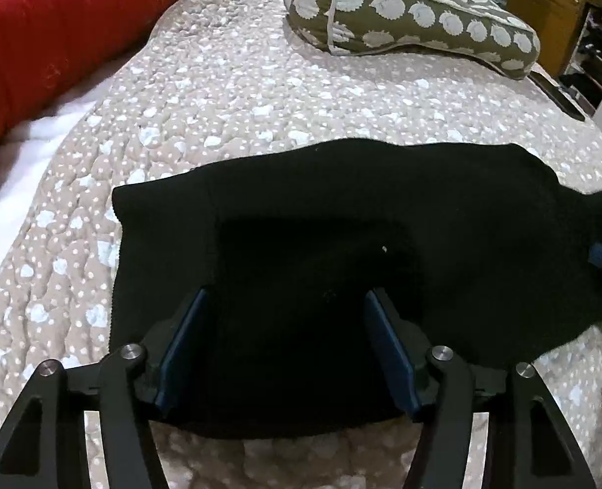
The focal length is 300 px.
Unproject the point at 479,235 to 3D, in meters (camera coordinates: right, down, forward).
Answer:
(0.101, -0.003, 0.151)

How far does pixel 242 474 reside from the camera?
9.9cm

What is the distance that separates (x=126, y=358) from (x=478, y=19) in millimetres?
499

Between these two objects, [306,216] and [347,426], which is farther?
[306,216]

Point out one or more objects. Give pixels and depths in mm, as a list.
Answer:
- black pants (389,214): 146 mm
- bed (241,106): 230 mm

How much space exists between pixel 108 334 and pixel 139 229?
0.182ft

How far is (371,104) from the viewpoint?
0.814 feet

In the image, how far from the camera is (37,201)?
0.15 metres

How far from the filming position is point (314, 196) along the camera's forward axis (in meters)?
0.14

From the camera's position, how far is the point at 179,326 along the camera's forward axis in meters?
0.09

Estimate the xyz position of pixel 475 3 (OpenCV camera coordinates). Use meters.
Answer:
(0.302, -0.390, 0.323)

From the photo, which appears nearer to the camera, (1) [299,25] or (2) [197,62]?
(2) [197,62]

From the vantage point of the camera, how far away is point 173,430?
10.4 cm

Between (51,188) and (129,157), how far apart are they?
6.3 centimetres

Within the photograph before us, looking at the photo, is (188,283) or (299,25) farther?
(299,25)

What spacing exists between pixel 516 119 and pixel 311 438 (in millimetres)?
391

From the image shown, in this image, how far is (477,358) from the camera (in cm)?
12.8

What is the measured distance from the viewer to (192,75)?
257 mm
